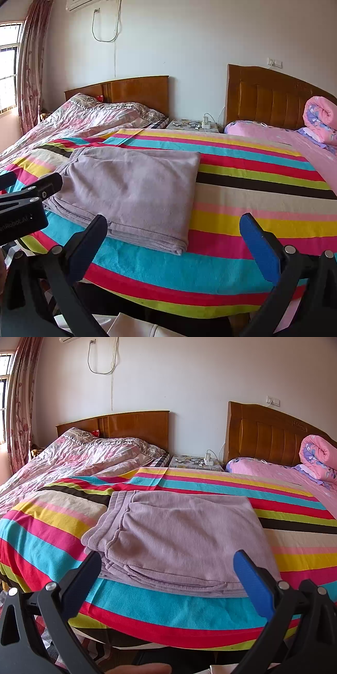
### If you measured straight from the striped blanket near (x=263, y=207) to the point at (x=96, y=222) with a ruler, what would you get?
[A] 4 inches [B] 6 inches [C] 12 inches [D] 9 inches
[C]

### closer to camera: the point at (x=170, y=228) or the striped blanket near (x=263, y=207)?
[A] the striped blanket near (x=263, y=207) [B] the point at (x=170, y=228)
[B]

### how far away is the point at (x=302, y=204) from the point at (x=170, y=228)
[A] 12 inches [B] 4 inches [C] 7 inches
[A]

### please estimate depth for the point at (x=249, y=102)
[A] 24 inches [B] 52 inches [C] 35 inches
[B]

### From this vantage point, how far off is the point at (x=165, y=71)?
[A] 59 inches [B] 37 inches [C] 24 inches
[A]

